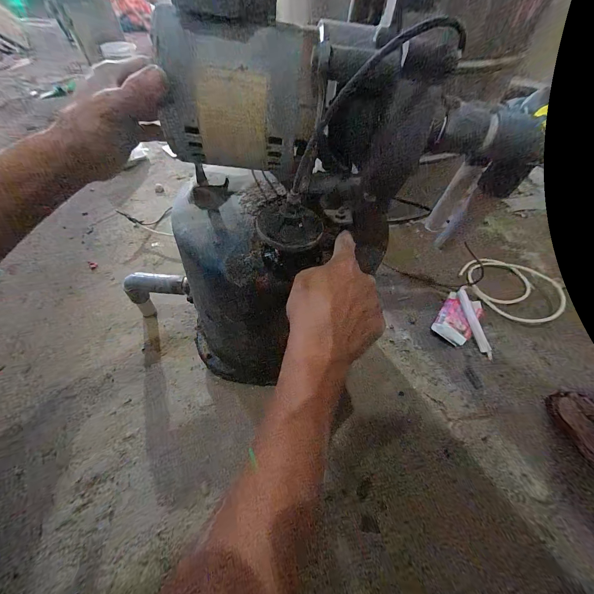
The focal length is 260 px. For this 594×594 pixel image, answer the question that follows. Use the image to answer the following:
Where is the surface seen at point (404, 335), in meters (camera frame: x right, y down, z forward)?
(0.258, 0.091, 0.625)

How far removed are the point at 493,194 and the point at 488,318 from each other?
0.368 meters

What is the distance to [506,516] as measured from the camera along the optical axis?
0.425 metres

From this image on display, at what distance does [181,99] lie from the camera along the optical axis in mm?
243

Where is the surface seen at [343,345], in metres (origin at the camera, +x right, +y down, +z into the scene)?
(0.039, 0.040, 0.219)

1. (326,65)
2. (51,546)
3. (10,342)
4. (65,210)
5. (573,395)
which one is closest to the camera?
(326,65)

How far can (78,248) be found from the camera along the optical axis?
783 mm

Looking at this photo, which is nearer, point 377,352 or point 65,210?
point 377,352

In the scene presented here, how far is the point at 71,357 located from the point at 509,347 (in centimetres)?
98.6

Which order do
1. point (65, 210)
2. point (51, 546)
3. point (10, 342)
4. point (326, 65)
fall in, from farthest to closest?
point (65, 210) > point (10, 342) > point (51, 546) > point (326, 65)

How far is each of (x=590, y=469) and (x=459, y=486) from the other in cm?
23.9

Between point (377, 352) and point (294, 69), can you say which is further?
point (377, 352)

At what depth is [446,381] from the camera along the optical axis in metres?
0.552

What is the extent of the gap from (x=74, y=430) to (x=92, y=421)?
29mm

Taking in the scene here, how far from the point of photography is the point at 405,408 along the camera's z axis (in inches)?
20.78

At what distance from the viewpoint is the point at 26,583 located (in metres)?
0.366

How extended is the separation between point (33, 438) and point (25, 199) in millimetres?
455

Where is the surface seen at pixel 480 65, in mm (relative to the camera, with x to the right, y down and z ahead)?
(409, -516, 582)

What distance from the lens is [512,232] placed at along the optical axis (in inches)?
33.92

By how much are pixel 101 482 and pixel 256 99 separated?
0.605 metres

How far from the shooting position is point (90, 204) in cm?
90.2

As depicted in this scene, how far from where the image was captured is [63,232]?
812 millimetres
